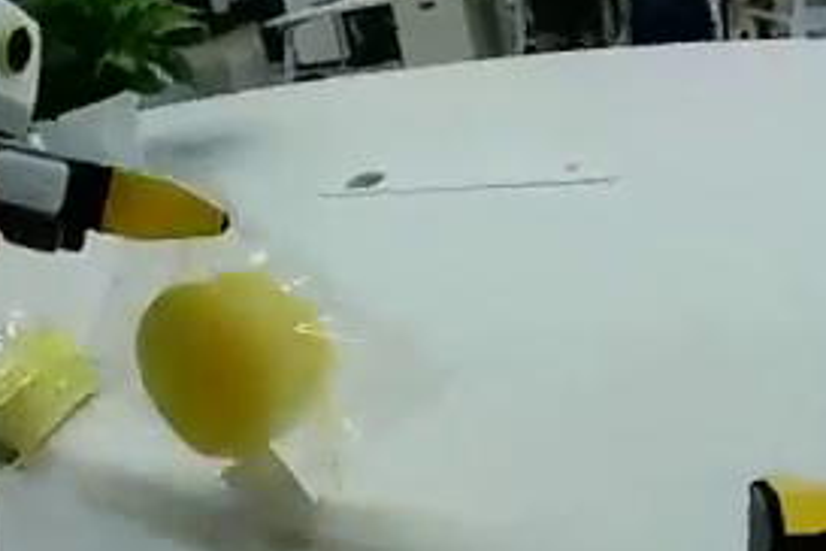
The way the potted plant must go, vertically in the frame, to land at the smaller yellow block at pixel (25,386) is down.
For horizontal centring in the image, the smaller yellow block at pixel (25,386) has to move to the right.
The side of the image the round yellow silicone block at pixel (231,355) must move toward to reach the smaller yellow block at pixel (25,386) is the left.
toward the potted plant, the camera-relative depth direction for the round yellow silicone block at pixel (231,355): farther
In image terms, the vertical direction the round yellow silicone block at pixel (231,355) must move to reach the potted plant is up.
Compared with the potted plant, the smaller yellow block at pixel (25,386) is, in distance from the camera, closer.
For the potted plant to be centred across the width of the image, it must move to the right.
